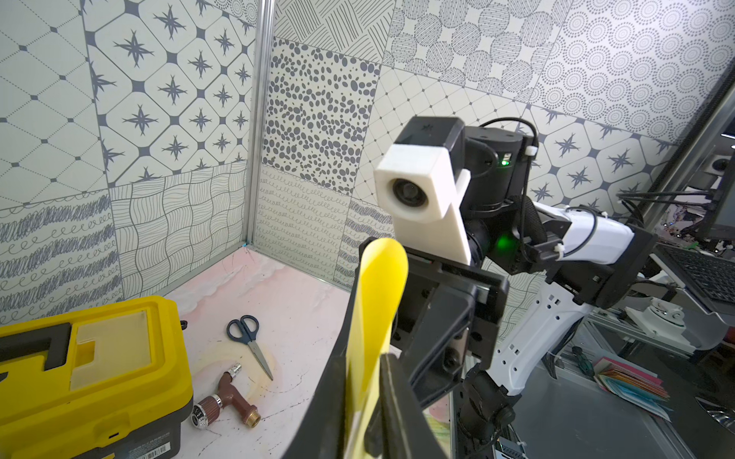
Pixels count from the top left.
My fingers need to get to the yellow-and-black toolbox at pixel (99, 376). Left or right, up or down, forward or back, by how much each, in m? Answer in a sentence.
The yellow-and-black toolbox at pixel (99, 376) is 0.300 meters left, 0.191 meters down and 0.126 meters forward.
